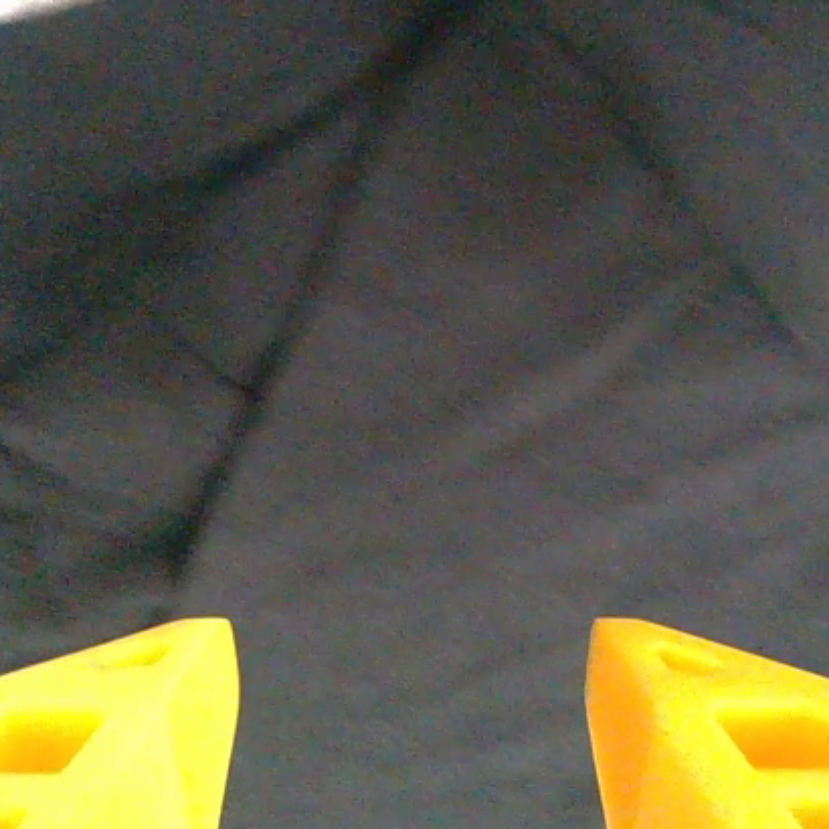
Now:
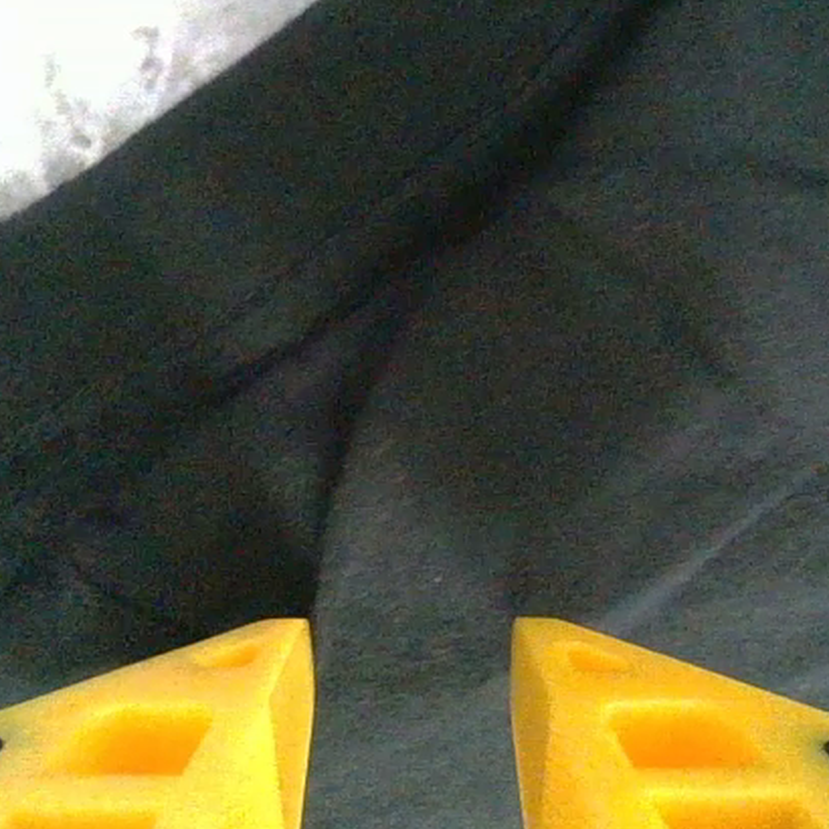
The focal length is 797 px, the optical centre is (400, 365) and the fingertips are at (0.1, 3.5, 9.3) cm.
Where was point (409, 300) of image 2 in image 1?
[394, 99]
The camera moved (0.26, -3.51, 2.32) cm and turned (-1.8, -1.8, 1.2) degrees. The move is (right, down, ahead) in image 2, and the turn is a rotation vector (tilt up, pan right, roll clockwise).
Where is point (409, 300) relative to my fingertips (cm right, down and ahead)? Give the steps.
Match in image 1: (394, 99)
Lens distortion: small
Without the rotation = (394, 99) rotated by (1.8, 1.8, -1.2) degrees = (413, 71)
Shift in y = 71 - 300 = -229 px
Pixels from centre = 71 - 365 = -294 px
Depth = (focal length · move down - pixels from centre · move ahead) / shift = (797 · (-3.51) - (-294) · 2.32) / (-229) = (-2797.47 - (-682.08)) / (-229) = -2115.39 / (-229) = 9.2 cm
Right of the camera = (x - centre x) · depth / focal length = (409 - 400) · 9.2 / 797 = 0.1 cm
Down from the camera = (y - centre y) · depth / focal length = (300 - 365) · 9.2 / 797 = -0.8 cm
Offset = (right, down, depth) - fingertips = (0.1, -0.8, 9.2) - (0.1, 3.5, 9.3) = (0.0, -4.3, -0.1) cm
If I closed now, would that point be between the fingertips? no
